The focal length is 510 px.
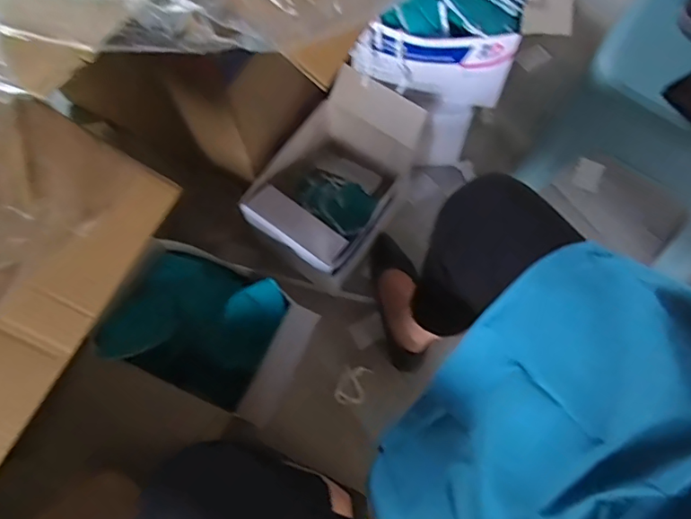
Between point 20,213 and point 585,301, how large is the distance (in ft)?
1.705

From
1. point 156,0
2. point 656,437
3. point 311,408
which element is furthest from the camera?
point 311,408

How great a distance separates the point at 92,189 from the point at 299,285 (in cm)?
54.3

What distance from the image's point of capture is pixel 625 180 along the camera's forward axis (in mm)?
1074

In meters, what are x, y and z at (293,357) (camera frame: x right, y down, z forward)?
(-0.079, 0.150, 0.784)

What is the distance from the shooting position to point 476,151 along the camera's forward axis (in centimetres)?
113.5

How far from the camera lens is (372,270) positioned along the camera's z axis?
100.5 cm

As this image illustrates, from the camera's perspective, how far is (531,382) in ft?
1.540

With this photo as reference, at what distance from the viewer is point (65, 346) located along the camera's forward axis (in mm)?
484

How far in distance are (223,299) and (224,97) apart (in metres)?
0.323

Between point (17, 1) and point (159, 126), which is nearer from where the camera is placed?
point (17, 1)

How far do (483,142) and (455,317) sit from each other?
639 mm

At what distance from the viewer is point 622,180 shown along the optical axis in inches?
42.40

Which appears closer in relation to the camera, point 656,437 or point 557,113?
point 656,437

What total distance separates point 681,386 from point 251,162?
0.734m

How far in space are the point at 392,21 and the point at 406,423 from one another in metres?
0.585

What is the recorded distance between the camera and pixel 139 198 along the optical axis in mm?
513

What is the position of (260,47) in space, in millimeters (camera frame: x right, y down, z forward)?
(-94, -235, 569)

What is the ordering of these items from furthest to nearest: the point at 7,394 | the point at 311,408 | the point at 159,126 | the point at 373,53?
the point at 159,126
the point at 311,408
the point at 373,53
the point at 7,394

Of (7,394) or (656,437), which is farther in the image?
(7,394)

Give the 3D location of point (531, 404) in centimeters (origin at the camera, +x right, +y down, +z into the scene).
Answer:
(16.8, 13.1, 46.5)

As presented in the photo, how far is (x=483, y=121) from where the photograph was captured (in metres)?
1.179

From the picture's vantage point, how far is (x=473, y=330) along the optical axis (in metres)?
0.513
